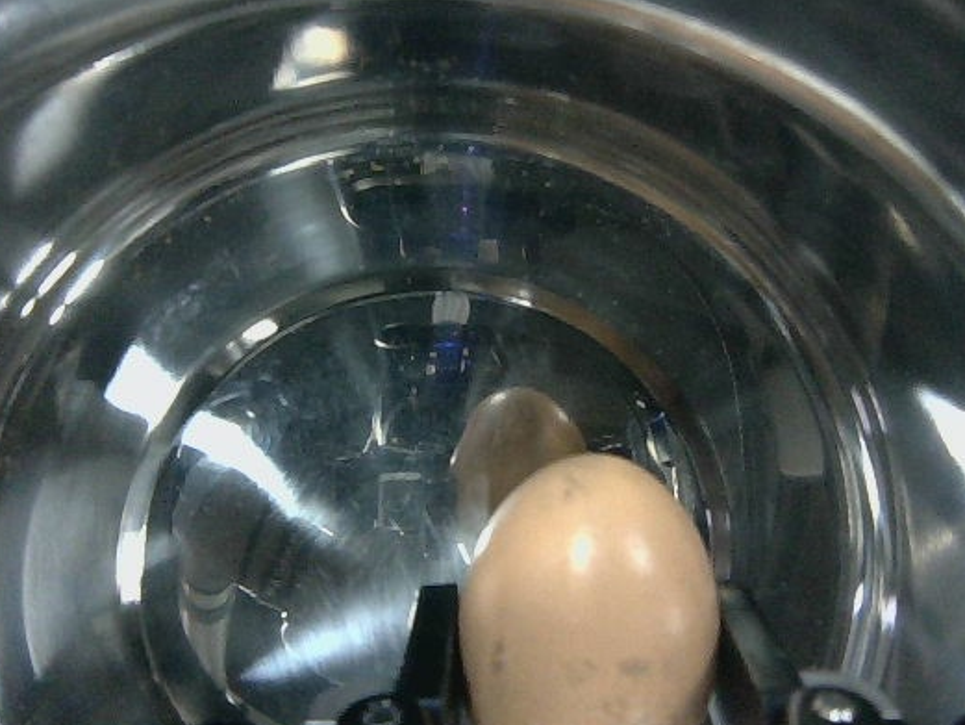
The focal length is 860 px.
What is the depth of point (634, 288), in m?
0.183
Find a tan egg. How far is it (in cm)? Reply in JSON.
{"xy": [517, 432], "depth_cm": 18.8}
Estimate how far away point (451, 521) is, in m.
0.190
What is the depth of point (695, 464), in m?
0.193
